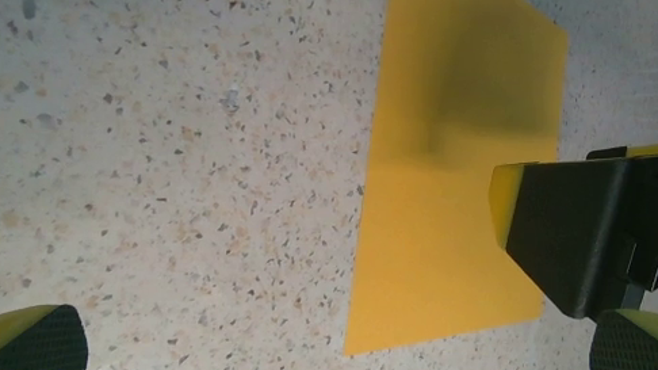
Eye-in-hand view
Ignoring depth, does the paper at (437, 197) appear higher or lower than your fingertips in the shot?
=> higher
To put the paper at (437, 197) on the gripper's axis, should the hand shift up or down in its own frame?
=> down
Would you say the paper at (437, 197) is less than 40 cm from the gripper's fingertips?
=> yes
